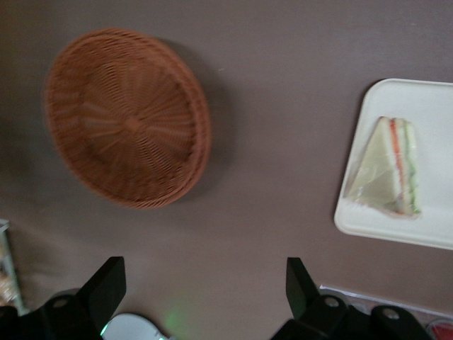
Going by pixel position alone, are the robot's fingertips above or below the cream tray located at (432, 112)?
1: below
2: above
1: below
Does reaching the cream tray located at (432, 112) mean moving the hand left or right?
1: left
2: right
2: right
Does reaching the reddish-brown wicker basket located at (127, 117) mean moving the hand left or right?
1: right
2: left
2: left
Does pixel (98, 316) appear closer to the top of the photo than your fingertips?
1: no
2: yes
1: no
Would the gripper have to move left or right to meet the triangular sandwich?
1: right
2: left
1: right
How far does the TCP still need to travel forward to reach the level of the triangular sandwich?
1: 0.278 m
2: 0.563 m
1: 0.278 m
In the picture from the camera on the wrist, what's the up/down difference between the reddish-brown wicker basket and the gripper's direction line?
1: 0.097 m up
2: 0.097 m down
1: 0.097 m up
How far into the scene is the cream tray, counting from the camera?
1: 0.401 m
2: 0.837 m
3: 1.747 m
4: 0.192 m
1: 0.401 m
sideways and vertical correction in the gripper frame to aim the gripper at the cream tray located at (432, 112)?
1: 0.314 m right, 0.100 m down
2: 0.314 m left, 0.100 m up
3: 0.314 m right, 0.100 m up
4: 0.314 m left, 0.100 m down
3: 0.314 m right, 0.100 m up
